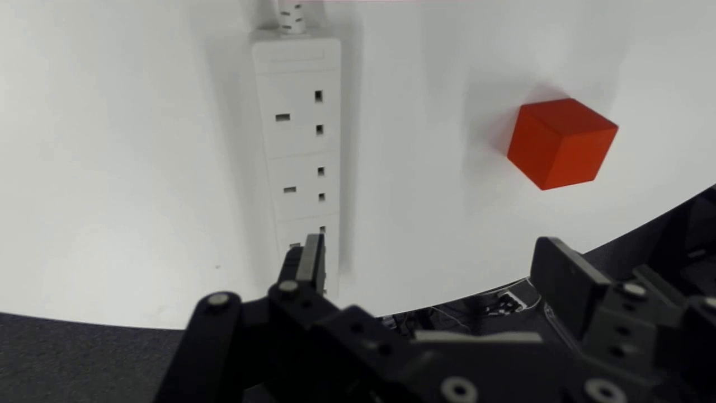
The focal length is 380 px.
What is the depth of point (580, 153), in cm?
28.2
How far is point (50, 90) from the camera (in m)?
0.21
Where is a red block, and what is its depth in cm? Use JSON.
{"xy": [560, 143], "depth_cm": 27.2}
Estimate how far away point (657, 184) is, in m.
0.42
